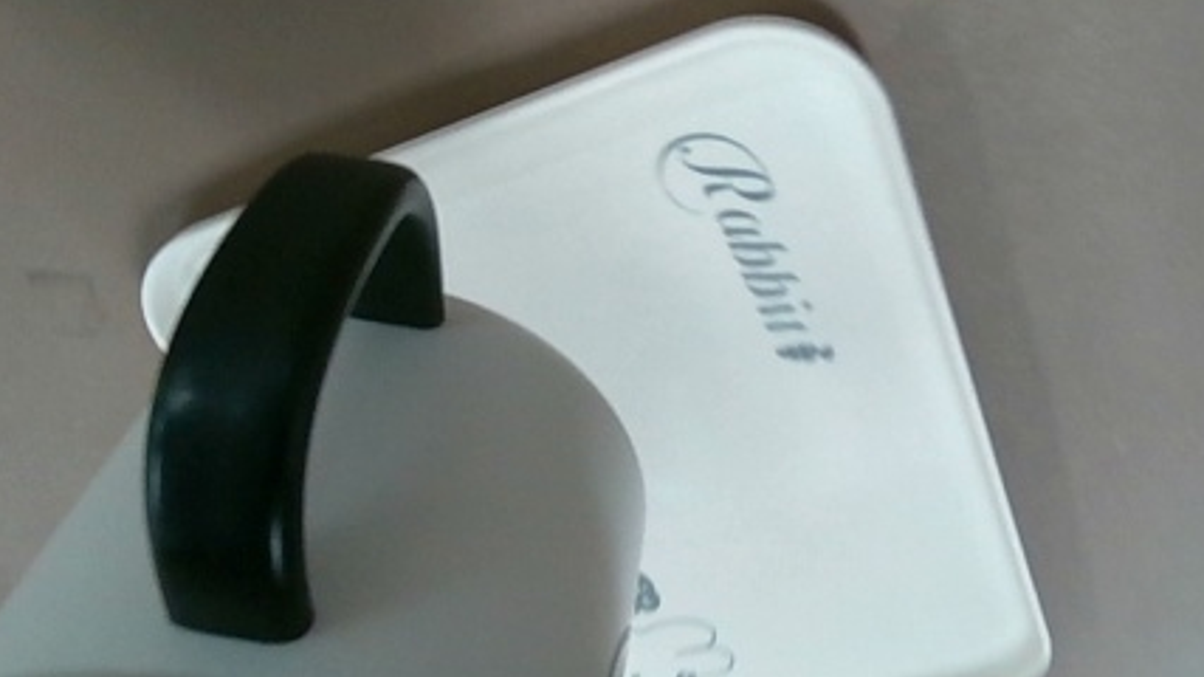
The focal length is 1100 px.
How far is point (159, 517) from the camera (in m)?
0.12
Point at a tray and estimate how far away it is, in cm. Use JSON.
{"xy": [869, 424], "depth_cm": 34.7}
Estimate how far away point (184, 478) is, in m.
0.11
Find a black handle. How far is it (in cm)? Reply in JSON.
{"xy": [269, 399], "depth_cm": 11.3}
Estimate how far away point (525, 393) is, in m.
0.17
